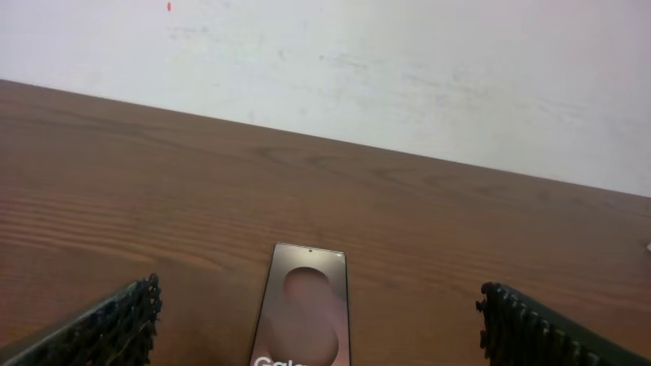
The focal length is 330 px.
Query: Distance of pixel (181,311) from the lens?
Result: 26.5 cm or so.
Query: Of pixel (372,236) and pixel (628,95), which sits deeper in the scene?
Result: Pixel (628,95) is farther.
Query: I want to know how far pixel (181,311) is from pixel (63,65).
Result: Estimated: 49.8 cm.
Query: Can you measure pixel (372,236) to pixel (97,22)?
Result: 52.3 cm
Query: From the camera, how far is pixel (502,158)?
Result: 67.5 cm, roughly.
